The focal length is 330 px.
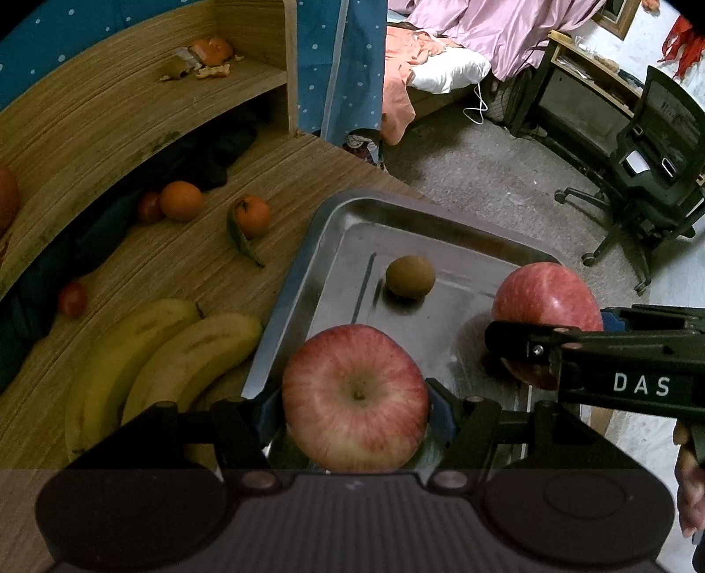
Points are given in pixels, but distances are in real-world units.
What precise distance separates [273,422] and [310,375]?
0.075ft

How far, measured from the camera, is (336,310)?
0.638 ft

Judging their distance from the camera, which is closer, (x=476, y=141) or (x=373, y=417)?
(x=373, y=417)

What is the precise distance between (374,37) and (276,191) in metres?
0.264

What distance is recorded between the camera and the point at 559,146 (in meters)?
1.587

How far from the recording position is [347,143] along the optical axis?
464 mm

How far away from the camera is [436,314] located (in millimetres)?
200

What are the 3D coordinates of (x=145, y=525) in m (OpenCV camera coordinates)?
(-0.037, 0.039, 0.039)

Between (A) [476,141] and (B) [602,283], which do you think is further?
(A) [476,141]

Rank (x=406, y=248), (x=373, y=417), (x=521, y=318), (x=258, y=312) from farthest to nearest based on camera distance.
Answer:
(x=406, y=248), (x=258, y=312), (x=521, y=318), (x=373, y=417)

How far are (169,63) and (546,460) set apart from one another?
1.170 ft

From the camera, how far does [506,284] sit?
159mm

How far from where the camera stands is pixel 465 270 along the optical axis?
216 millimetres

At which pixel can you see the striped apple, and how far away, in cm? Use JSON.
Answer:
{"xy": [354, 396], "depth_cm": 11.9}

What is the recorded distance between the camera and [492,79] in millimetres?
1377

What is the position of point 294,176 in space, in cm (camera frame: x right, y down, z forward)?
(-4.8, -10.4, 24.6)

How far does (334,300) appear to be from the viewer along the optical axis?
197mm

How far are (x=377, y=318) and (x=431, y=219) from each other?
0.082 metres
